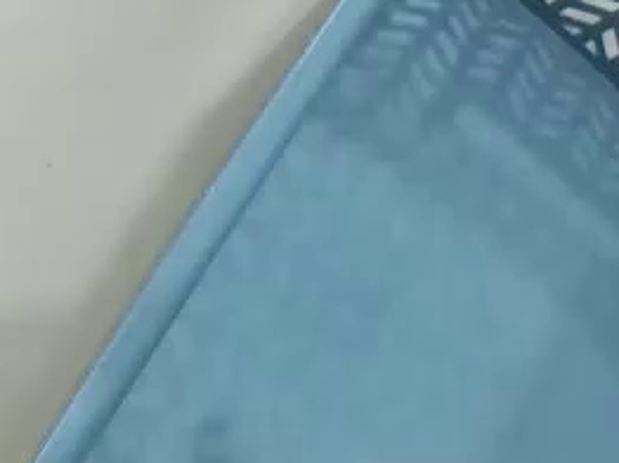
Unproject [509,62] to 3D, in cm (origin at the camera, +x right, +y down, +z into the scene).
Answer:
(7.4, -6.3, 30.5)

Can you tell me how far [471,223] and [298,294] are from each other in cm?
6.8

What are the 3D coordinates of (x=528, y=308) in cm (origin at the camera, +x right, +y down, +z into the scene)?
(7.7, 2.6, 29.2)

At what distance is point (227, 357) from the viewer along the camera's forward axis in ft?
0.826

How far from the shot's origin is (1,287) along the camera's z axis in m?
0.238

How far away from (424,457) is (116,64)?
16.0 centimetres

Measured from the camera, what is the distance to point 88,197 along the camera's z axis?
251mm

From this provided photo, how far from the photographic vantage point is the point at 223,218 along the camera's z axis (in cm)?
13.1

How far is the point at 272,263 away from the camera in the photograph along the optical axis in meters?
0.261

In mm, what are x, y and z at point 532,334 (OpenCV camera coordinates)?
(79, 35, 291)

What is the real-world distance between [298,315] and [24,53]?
0.118 m

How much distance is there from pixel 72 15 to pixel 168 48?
3.3 cm

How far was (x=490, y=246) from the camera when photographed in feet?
0.951

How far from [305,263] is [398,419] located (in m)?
0.058

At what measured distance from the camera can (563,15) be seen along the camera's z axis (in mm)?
307

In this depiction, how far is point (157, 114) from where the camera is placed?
0.860ft

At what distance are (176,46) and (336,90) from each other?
0.054 m

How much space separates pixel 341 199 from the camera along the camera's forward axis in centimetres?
27.2
